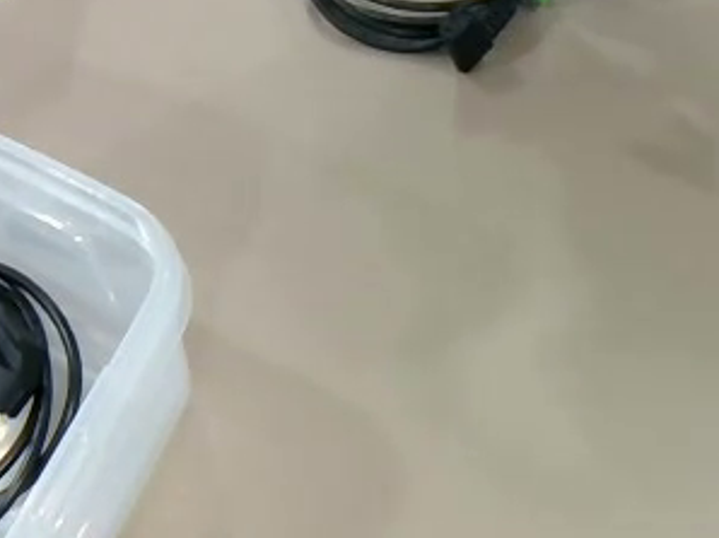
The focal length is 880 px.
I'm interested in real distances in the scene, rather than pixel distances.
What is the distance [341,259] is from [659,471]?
193 mm

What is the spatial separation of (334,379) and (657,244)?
186 mm

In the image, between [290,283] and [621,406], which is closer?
[621,406]

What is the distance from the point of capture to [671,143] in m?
0.483

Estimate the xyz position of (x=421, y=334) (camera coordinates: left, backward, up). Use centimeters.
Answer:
(-3.0, -43.0, -3.2)

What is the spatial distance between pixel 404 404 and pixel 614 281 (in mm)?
128

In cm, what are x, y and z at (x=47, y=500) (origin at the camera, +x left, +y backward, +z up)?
(11.1, -28.6, -7.8)

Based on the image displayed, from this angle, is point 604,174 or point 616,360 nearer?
point 616,360

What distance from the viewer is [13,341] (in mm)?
382

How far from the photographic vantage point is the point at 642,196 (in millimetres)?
465

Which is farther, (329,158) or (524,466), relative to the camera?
(329,158)

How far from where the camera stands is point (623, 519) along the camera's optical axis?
379 mm

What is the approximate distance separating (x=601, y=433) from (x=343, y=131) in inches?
8.70

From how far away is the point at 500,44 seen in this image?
1.717 feet

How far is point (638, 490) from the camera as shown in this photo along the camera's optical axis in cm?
38.5

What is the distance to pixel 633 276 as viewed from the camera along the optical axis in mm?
441

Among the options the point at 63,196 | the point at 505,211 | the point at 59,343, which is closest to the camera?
the point at 63,196

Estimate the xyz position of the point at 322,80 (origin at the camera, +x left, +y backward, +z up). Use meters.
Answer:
(0.024, -0.514, 0.112)

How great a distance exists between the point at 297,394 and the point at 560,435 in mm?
128

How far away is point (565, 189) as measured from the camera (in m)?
0.469

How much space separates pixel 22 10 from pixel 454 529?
1.472 feet

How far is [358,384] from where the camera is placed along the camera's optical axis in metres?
0.419

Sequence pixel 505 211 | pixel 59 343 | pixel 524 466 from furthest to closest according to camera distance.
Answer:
pixel 505 211, pixel 59 343, pixel 524 466
